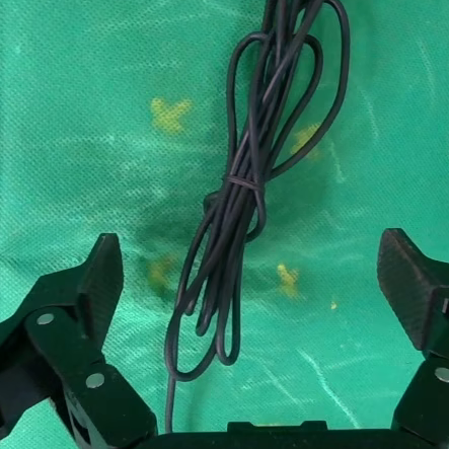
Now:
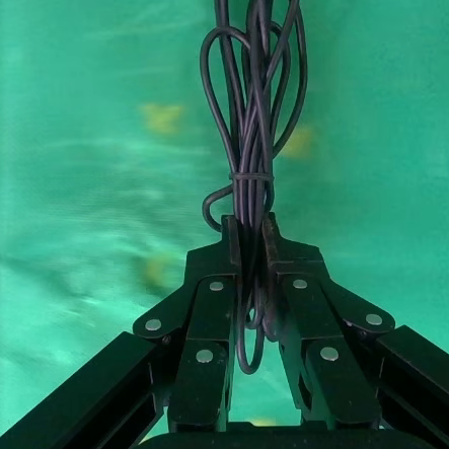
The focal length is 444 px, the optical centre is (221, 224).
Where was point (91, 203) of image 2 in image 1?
[95, 201]
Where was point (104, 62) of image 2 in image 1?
[110, 56]
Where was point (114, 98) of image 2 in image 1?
[119, 94]
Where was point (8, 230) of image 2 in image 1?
[10, 230]
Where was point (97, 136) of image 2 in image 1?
[102, 132]
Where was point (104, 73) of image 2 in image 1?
[110, 67]
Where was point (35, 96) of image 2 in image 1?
[38, 91]
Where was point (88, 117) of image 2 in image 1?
[93, 112]
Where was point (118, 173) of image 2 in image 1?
[122, 171]
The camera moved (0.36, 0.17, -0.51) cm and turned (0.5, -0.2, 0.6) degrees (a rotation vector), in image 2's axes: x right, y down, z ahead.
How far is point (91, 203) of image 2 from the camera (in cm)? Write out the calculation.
Match in image 1: (95, 201)
Lens distortion: small
Without the rotation = (95, 201) rotated by (-0.5, 0.2, -0.6) degrees = (97, 206)
Disparity in x = 97 − 91 = 6 px, too small to triangulate
Depth by eye ≈ 18.4 cm
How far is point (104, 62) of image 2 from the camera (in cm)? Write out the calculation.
Match in image 1: (110, 56)
Lens distortion: small
Without the rotation = (110, 56) rotated by (-0.5, 0.2, -0.6) degrees = (110, 62)
Disparity in x = 110 − 104 = 6 px, too small to triangulate
Depth by eye ≈ 17.1 cm
